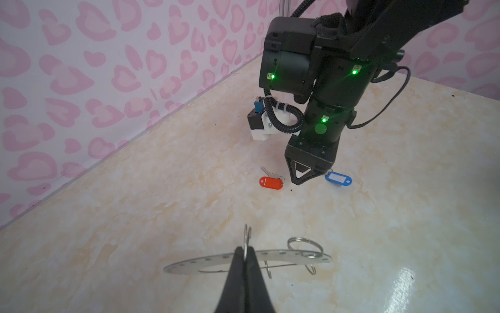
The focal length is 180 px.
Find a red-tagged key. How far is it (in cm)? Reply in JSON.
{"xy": [269, 183], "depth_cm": 36.7}
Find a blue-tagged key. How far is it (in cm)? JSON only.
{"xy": [342, 179], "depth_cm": 34.2}
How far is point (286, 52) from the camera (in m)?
0.19
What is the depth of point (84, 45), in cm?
36.1
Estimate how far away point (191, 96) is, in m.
0.59
